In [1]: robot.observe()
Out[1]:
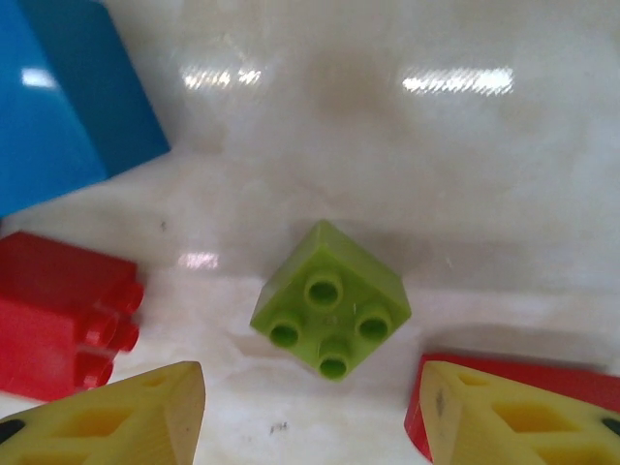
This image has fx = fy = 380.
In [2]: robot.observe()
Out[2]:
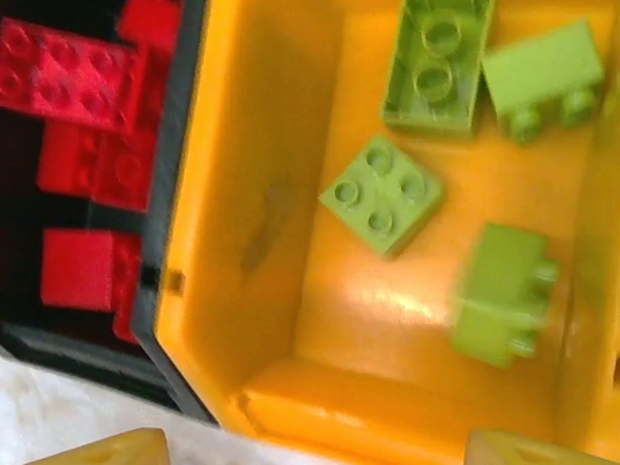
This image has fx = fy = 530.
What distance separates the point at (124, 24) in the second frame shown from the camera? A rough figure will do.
The camera depth at the point at (124, 24) in the second frame shown is 218 mm.
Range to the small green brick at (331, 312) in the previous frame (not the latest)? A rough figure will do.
The z-distance from the camera to the small green brick at (331, 312) in the previous frame (not the latest) is 101 mm.
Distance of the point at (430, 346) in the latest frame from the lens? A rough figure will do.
The distance between the lens and the point at (430, 346) in the latest frame is 196 mm.
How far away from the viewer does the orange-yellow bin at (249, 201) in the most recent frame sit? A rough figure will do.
The distance between the lens and the orange-yellow bin at (249, 201) in the most recent frame is 170 mm.
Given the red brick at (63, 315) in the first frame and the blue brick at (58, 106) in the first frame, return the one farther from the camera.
Of the red brick at (63, 315) in the first frame and the blue brick at (58, 106) in the first frame, the one farther from the camera is the red brick.
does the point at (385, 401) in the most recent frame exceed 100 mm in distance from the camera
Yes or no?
Yes
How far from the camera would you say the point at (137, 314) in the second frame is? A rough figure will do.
Along the camera's viewing axis, the point at (137, 314) in the second frame is 155 mm out.
